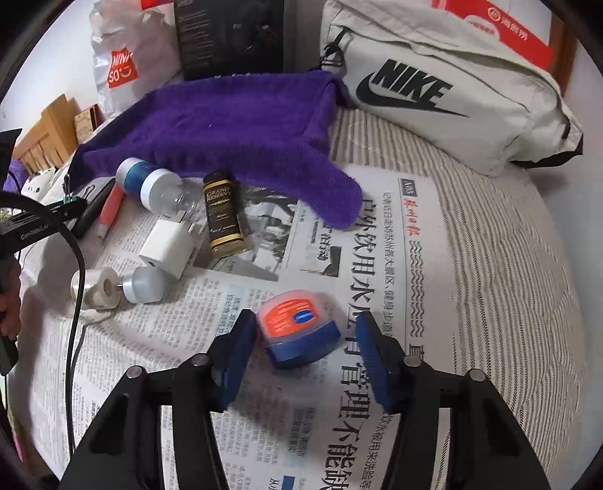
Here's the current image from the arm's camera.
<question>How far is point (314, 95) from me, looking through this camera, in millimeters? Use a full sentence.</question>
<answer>The estimated depth of point (314, 95) from the camera is 256 millimeters.</answer>
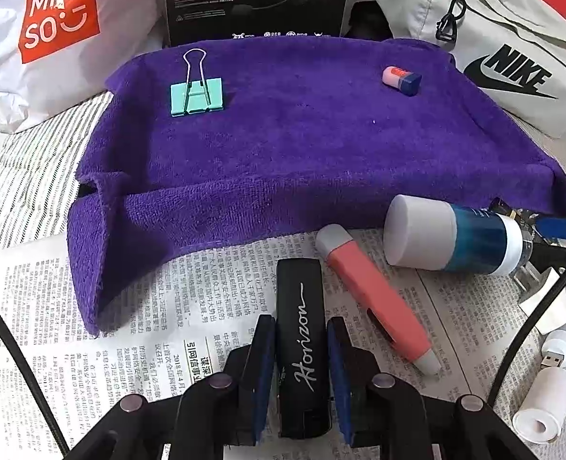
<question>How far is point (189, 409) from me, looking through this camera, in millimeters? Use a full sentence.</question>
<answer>The estimated depth of point (189, 409) from the camera is 63 millimeters.</answer>
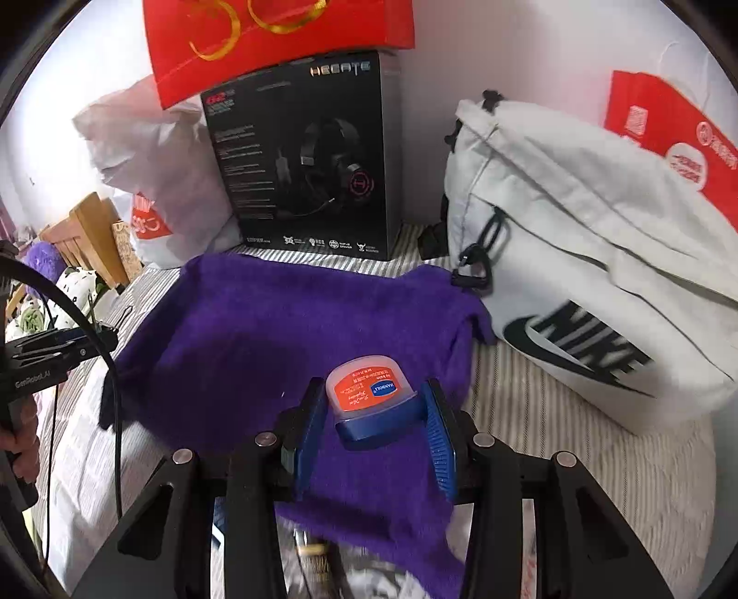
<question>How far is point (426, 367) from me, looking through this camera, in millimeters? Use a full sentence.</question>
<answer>The estimated depth of point (426, 367) from the camera is 230 millimeters.</answer>
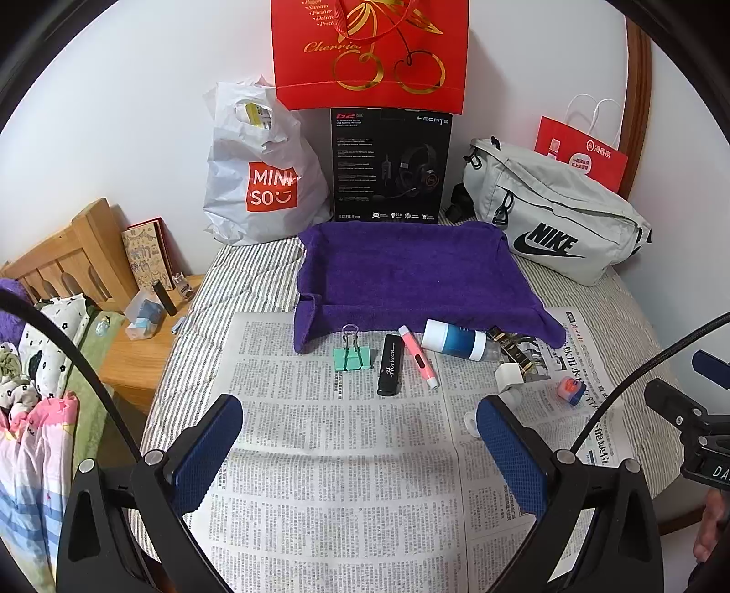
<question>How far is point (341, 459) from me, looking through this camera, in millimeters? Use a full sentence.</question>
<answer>The estimated depth of point (341, 459) from the camera is 248 millimeters.</answer>
